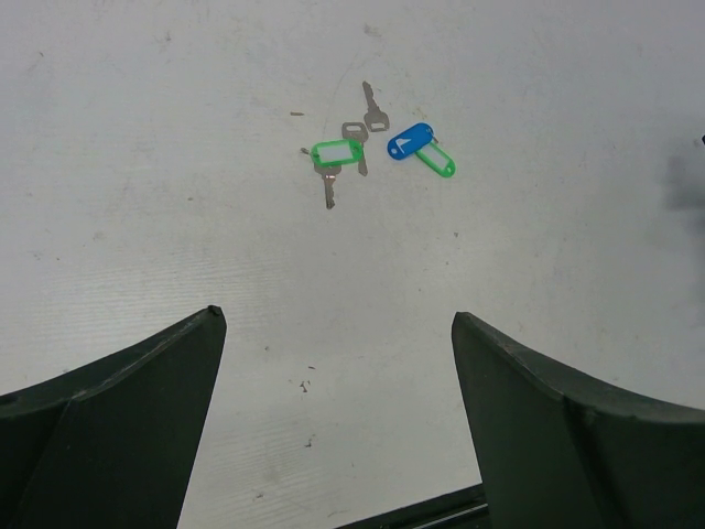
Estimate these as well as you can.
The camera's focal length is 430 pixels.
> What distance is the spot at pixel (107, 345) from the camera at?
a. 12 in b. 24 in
a. 12 in
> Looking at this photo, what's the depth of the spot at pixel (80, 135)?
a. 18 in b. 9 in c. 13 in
c. 13 in
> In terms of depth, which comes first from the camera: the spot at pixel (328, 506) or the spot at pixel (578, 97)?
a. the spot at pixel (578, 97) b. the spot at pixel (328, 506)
b. the spot at pixel (328, 506)
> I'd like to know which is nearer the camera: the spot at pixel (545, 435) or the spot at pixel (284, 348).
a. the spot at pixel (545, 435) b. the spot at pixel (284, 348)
a. the spot at pixel (545, 435)
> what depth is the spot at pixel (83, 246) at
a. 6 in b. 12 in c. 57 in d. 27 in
b. 12 in
